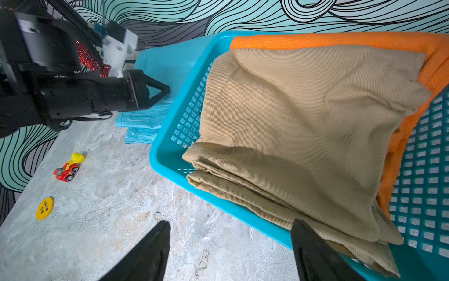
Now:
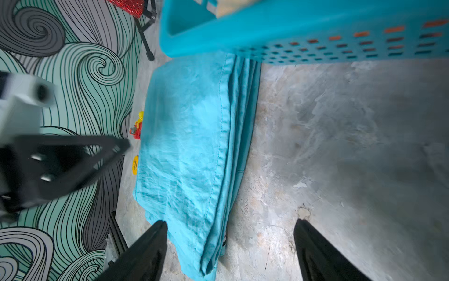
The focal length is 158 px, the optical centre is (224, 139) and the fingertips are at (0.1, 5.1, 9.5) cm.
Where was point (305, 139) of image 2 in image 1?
[212, 213]
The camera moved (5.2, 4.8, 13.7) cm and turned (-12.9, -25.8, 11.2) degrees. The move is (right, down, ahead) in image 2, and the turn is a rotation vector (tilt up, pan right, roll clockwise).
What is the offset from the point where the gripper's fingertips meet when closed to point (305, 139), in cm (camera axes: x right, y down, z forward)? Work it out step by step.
In image 1: (212, 213)
Lens distortion: small, but non-square pixels can throw off triangulation
Estimated depth ≈ 13.6 cm
Right of the camera = (x - centre x) × depth / focal length = (305 - 224) × 13.6 / 158 = 7.0 cm
Down from the camera = (y - centre y) × depth / focal length = (139 - 139) × 13.6 / 158 = 0.0 cm
Offset = (right, down, depth) - fingertips = (7.0, 0.0, 13.6) - (0.1, 5.1, 9.5) = (6.9, -5.1, 4.1) cm
Would closing now pinch that exact spot? no
